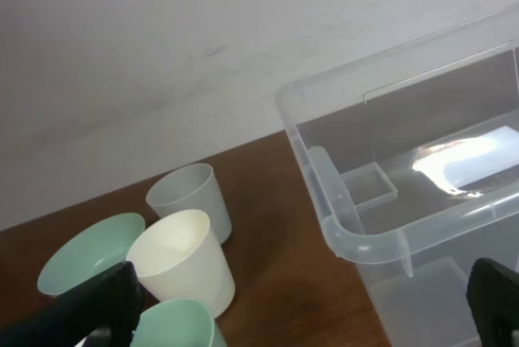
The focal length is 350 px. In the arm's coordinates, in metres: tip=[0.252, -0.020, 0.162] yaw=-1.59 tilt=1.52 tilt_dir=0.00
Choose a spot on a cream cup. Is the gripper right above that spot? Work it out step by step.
Cream cup: pixel (183, 262)
Spot straight below the gripper: below the image
Offset right in the image ≈ -0.126 m
Offset up in the image ≈ 0.124 m
Image right, in the arm's axes = (cos(yaw), sin(yaw)) = (cos(-1.59), sin(-1.59)) = (-0.019, -1.000)
Image up, in the arm's axes = (-sin(yaw), cos(yaw)) = (1.000, -0.019)
Move = offset right × image right + offset up × image up = -0.126 × (-0.019, -1.000) + 0.124 × (1.000, -0.019) = (0.126, 0.124) m
Goal = tip + move = (0.252, -0.020) + (0.126, 0.124) = (0.378, 0.104) m
Length of the move = √(0.126² + 0.124²) = 0.177 m
Lined up (within 0.02 m)? 0.177 ≥ 0.02, so no
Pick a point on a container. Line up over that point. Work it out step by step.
Container: pixel (478, 161)
Spot straight below the gripper: below the image
Offset right in the image ≈ 0.150 m
Offset up in the image ≈ 0.269 m
Image right, in the arm's axes = (cos(yaw), sin(yaw)) = (cos(-1.59), sin(-1.59)) = (-0.019, -1.000)
Image up, in the arm's axes = (-sin(yaw), cos(yaw)) = (1.000, -0.019)
Move = offset right × image right + offset up × image up = 0.150 × (-0.019, -1.000) + 0.269 × (1.000, -0.019) = (0.266, -0.155) m
Goal = tip + move = (0.252, -0.020) + (0.266, -0.155) = (0.518, -0.175) m
Length of the move = √(0.266² + (-0.155)²) = 0.308 m
Lined up to begin with (within 0.02 m)? 0.308 ≥ 0.02, so no
